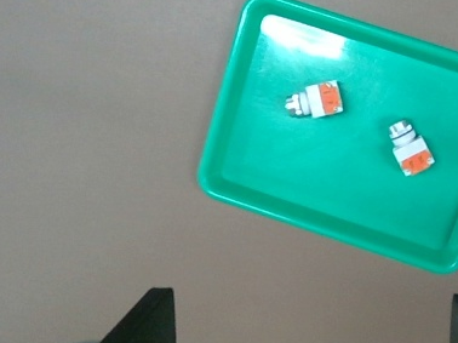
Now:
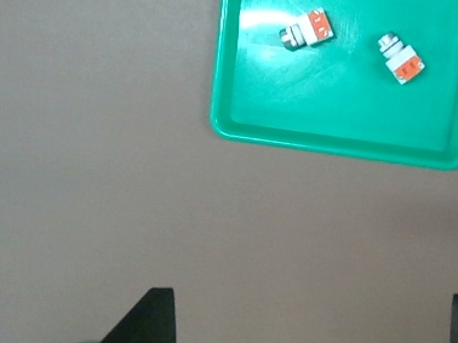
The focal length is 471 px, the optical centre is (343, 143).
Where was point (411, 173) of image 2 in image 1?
[400, 267]
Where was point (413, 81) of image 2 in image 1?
[419, 175]
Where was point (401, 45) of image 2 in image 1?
[413, 135]
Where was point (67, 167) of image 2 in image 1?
[41, 194]
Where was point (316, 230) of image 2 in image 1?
[290, 307]
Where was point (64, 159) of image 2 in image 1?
[40, 185]
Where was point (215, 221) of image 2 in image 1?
[186, 277]
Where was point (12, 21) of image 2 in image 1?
[10, 34]
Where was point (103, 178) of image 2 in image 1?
[77, 212]
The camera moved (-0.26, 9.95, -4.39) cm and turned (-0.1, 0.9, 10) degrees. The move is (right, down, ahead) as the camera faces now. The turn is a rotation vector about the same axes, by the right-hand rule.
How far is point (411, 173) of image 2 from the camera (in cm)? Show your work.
Match in image 1: (400, 267)
Lens distortion: small
With the camera's turn undone = (400, 267) rotated by (0.1, -0.9, -10) degrees = (413, 255)
Parallax in y = 255 - 173 = 82 px
Pixels from centre = 255 - 143 = 112 px
Depth = (focal length * move down - pixels from centre * move ahead) / parallax = (471 * 9.95 - 112 * (-4.39)) / 82 = (4686.45 - (-491.68)) / 82 = 5178.13 / 82 = 63.1 cm
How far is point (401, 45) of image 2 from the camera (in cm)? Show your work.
Match in image 1: (413, 135)
Lens distortion: small
With the camera's turn undone = (413, 135) rotated by (0.1, -0.9, -10) degrees = (403, 123)
Parallax in y = 123 - 45 = 78 px
Pixels from centre = 123 - 143 = -20 px
Depth = (focal length * move down - pixels from centre * move ahead) / parallax = (471 * 9.95 - (-20) * (-4.39)) / 78 = (4686.45 - 87.8) / 78 = 4598.65 / 78 = 59.0 cm
